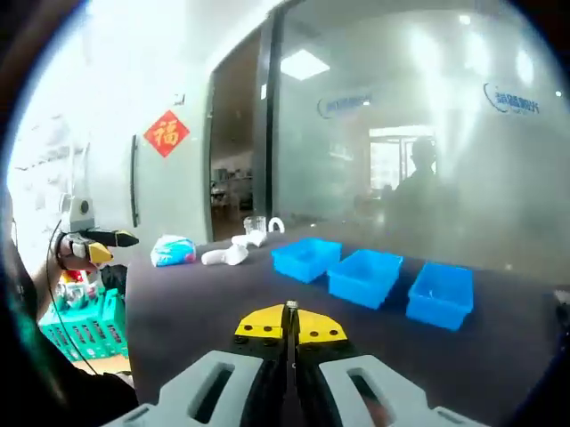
Question: I'd like the distance from the camera to the spot at (331, 281).
Answer: 0.345m

Question: I'd like the distance from the camera to the spot at (165, 294).
Answer: 0.306m

Question: I'd like the distance from the camera to the spot at (149, 115).
Answer: 1.084m

Question: I'd like the distance from the camera to the spot at (199, 253).
Answer: 0.555m

